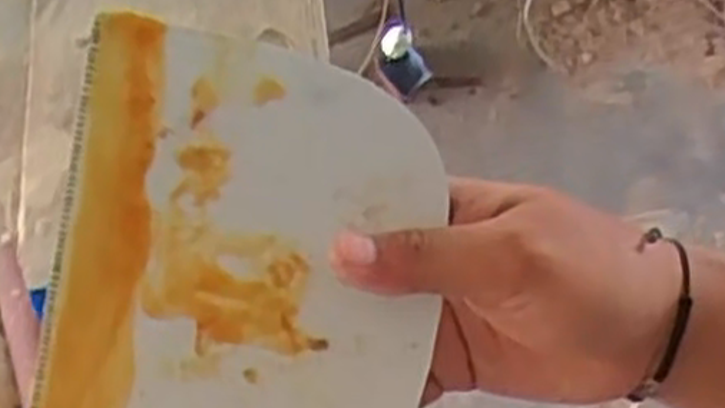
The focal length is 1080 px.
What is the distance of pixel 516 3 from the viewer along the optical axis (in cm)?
185.3

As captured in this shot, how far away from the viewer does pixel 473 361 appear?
381 mm

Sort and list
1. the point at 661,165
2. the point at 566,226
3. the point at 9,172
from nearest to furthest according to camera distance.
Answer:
the point at 566,226 < the point at 9,172 < the point at 661,165

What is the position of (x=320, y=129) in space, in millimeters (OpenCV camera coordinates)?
(-13, -24, 350)

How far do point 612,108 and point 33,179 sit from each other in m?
1.192

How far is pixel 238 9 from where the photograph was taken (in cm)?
78.8

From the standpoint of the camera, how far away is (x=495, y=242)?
327 mm

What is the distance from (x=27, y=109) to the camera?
0.729 metres

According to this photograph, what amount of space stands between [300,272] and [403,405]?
0.178 feet

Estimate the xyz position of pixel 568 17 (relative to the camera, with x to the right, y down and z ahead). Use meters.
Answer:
(0.348, -0.315, 1.826)

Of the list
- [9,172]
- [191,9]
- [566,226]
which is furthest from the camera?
[191,9]

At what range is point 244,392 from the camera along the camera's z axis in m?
0.343

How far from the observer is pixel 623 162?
1.665 metres

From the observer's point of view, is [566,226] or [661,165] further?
[661,165]

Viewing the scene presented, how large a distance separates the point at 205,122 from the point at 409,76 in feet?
4.399

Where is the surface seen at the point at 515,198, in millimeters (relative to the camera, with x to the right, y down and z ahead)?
(48, -2, 342)

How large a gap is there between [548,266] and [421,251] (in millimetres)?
39

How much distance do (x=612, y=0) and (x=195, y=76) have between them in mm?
1590

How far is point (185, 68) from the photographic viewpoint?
1.131 feet

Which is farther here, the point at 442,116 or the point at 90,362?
the point at 442,116

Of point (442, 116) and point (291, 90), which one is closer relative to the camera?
point (291, 90)

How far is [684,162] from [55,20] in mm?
1138

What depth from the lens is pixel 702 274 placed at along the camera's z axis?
353 mm
